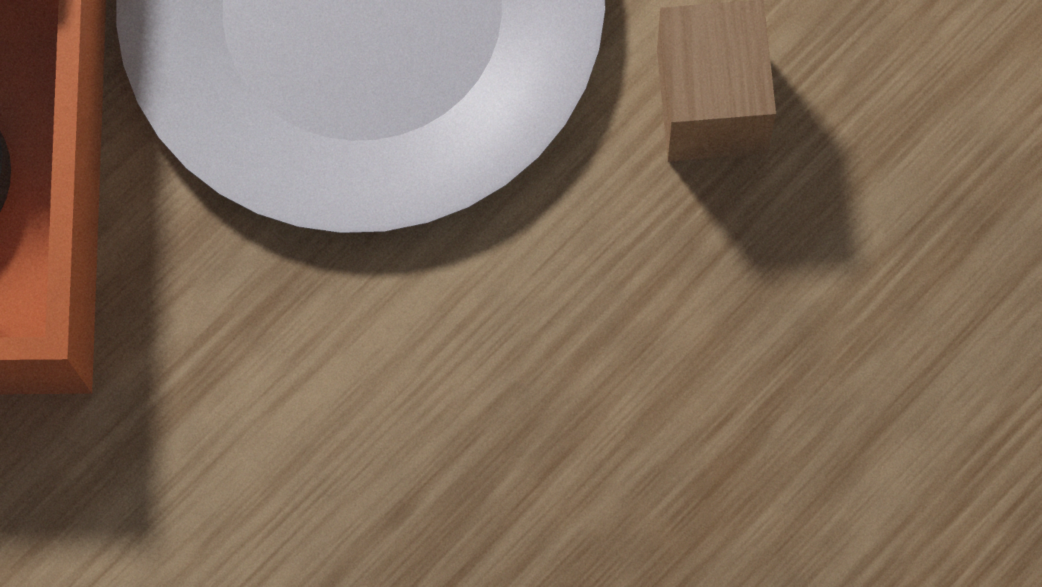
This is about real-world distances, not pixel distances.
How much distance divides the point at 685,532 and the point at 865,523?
9.2 cm

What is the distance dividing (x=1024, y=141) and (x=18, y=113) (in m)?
0.536

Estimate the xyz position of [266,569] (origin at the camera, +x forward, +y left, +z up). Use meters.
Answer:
(1.472, 0.131, -0.141)

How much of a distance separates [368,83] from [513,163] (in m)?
0.093

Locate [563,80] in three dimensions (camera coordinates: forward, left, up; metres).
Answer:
(1.520, -0.022, 0.113)

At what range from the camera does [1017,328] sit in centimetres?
149.7

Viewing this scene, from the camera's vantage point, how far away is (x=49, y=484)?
1485 millimetres

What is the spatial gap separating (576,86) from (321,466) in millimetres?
241

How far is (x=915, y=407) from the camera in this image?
1.487m

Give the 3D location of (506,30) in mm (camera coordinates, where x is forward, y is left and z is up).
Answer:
(1540, 8, 141)

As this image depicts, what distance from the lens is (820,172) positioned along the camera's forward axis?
4.991ft

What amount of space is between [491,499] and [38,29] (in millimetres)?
356

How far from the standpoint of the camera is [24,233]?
1.518 meters

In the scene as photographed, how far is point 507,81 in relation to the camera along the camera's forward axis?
1.529 metres

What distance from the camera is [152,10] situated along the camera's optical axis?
1.537m

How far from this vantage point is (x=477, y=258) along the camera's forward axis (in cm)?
151.3

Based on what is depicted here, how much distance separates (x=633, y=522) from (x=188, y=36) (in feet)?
1.158

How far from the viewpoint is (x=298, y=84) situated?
1536 mm
